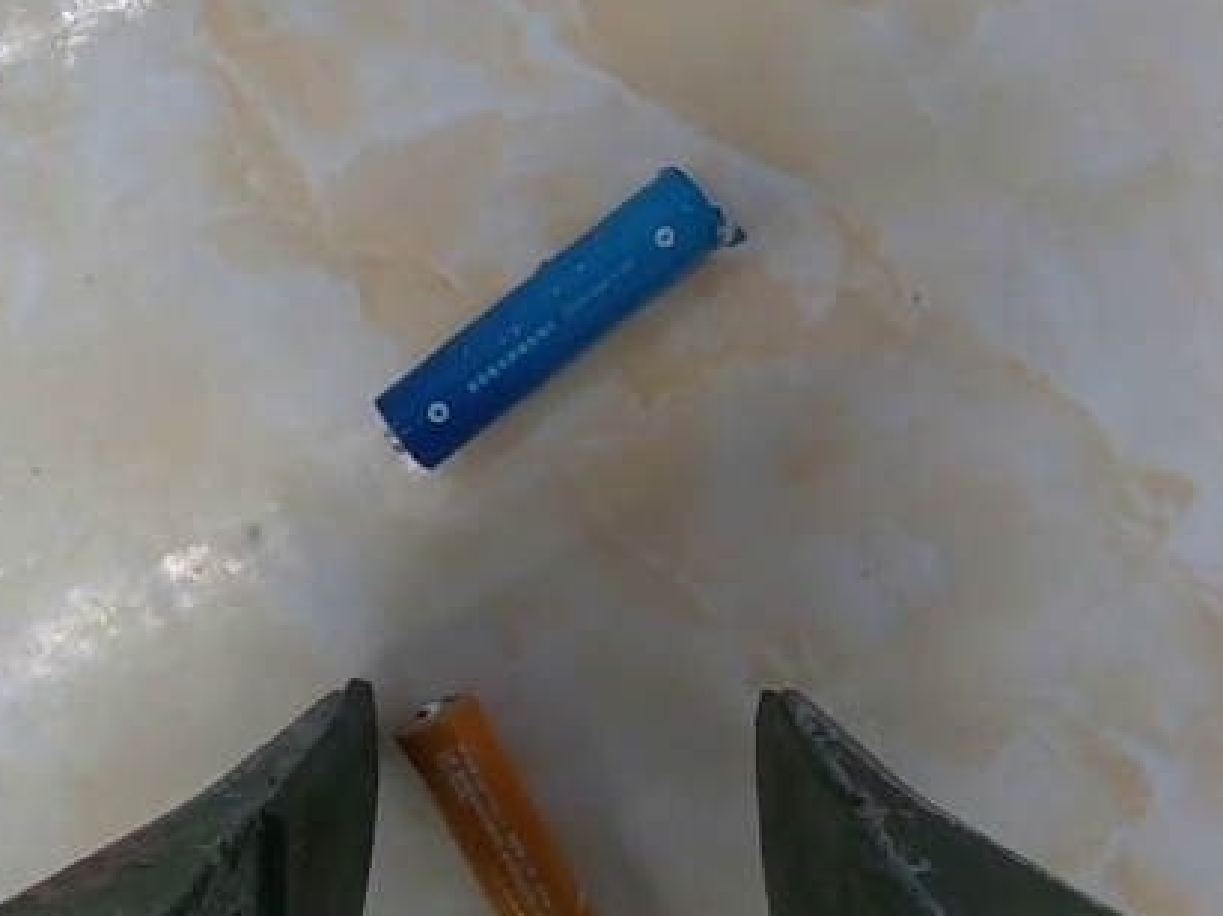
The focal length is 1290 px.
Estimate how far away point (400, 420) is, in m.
0.140
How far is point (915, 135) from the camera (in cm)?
14.9
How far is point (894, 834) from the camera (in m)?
0.101
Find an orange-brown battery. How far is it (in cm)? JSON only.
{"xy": [453, 750], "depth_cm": 14.7}
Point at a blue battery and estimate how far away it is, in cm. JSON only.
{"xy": [665, 230], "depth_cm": 13.9}
